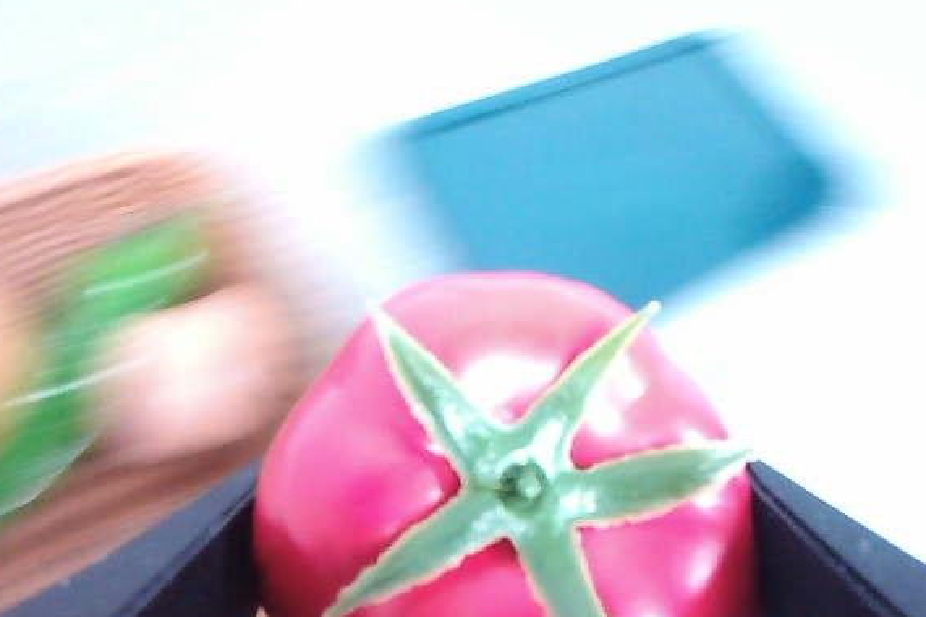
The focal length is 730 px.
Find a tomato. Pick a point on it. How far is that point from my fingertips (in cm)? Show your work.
Where the fingertips would meet: pixel (513, 471), depth ≈ 12.3 cm
Tomato: pixel (428, 554), depth ≈ 8.2 cm
Forward = object depth - fingertip depth = 8.2 - 12.3 = -4.1 cm
Right of the fingertips ≈ -1.0 cm
Down from the fingertips ≈ -0.1 cm
Straight-line distance = sqrt(forward^2 + right^2 + down^2) = sqrt((-4.1)^2 + (-1.0)^2 + (-0.1)^2) = 4.2 cm
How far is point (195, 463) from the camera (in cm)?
29.5
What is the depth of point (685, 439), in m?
0.097
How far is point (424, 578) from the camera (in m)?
0.082
